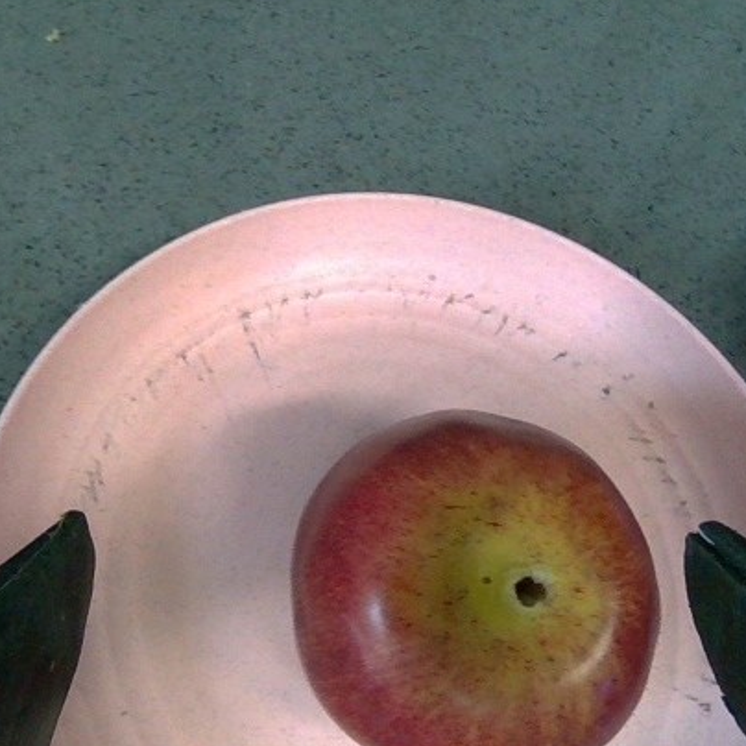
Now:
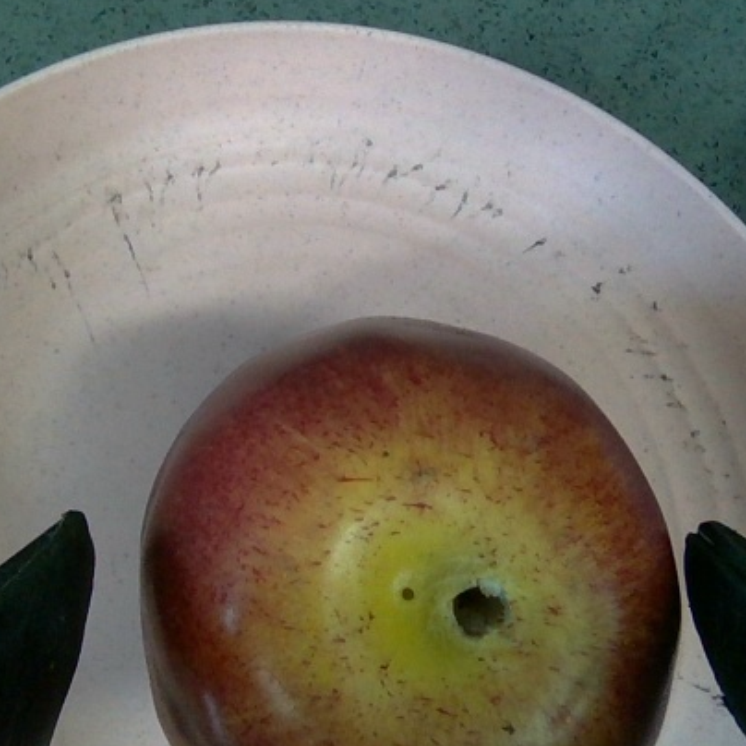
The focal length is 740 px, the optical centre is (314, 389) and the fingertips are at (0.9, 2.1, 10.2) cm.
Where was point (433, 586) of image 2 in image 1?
[502, 575]
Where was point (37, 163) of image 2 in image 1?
[193, 289]
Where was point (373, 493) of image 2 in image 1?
[467, 516]
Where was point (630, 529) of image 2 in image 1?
[623, 544]
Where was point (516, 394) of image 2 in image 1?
[552, 460]
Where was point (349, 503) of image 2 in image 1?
[453, 521]
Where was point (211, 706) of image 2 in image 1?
[365, 645]
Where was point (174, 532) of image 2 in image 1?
[338, 541]
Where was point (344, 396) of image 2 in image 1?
[446, 457]
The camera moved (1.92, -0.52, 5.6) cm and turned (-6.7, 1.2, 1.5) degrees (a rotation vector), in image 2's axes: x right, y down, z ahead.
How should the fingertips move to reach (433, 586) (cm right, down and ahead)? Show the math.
In image 1: (502, 575)
Lens distortion: small
Corrected for the turn = (502, 575) rotated by (6.7, -1.2, -1.5) degrees = (485, 480)
Parallax in y = 480 - 586 = -106 px
Pixels from centre = 480 - 389 = 91 px
Depth = (focal length · move down - pixels from centre · move ahead) / parallax = (740 · (-0.52) - 91 · 5.6) / (-106) = (-384.8 - 509.6) / (-106) = -894.4 / (-106) = 8.4 cm
Right of the camera = (x - centre x) · depth / focal length = (433 - 314) · 8.4 / 740 = 1.4 cm
Down from the camera = (y - centre y) · depth / focal length = (586 - 389) · 8.4 / 740 = 2.2 cm
From the fingertips = (right, down, depth) - fingertips = (1.4, 2.2, 8.4) - (0.9, 2.1, 10.2) = (0.5, 0.1, -1.8) cm
Between the fingers? yes
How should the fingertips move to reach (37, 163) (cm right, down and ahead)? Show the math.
In image 1: (193, 289)
Lens distortion: small
Corrected for the turn = (193, 289) rotated by (6.7, -1.2, -1.5) degrees = (170, 202)
Parallax in x = 170 - 37 = 133 px
Pixels from centre = 170 - 314 = -144 px
Depth = (focal length · move right - pixels from centre · move ahead) / parallax = (740 · 1.92 - (-144) · 5.6) / 133 = (1420.8 - (-806.4)) / 133 = 2227.2 / 133 = 16.7 cm
Right of the camera = (x - centre x) · depth / focal length = (37 - 314) · 16.7 / 740 = -6.3 cm
Down from the camera = (y - centre y) · depth / focal length = (163 - 389) · 16.7 / 740 = -5.1 cm
From the fingertips = (right, down, depth) - fingertips = (-6.3, -5.1, 16.7) - (0.9, 2.1, 10.2) = (-7.2, -7.2, 6.5) cm
Between the fingers? no
